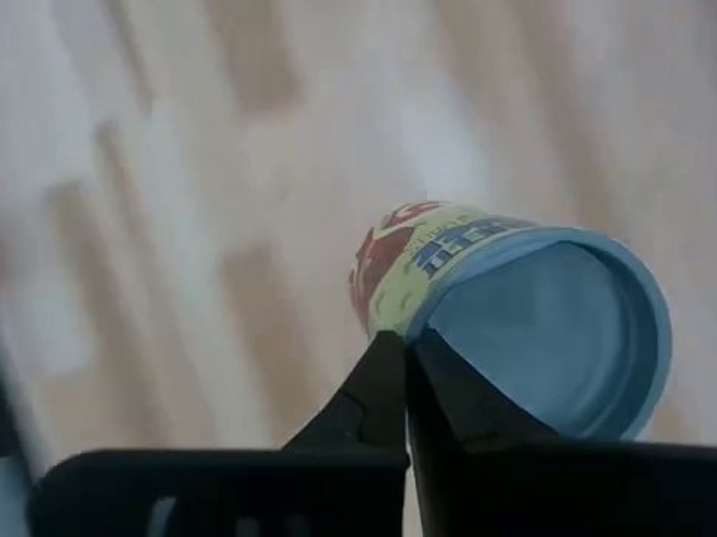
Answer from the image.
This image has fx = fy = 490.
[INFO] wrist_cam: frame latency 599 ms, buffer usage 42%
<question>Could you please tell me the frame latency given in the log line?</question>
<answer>The frame latency is 599 ms.</answer>
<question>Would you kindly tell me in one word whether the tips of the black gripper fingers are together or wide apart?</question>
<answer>Together</answer>
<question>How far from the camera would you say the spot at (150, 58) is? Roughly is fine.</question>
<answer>281 millimetres</answer>
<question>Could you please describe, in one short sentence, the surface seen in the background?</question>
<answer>It is a light wooden surface with patches of paler and darker brown.</answer>
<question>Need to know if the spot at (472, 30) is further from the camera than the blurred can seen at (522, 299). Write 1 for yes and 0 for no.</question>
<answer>1</answer>
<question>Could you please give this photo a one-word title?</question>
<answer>Container</answer>
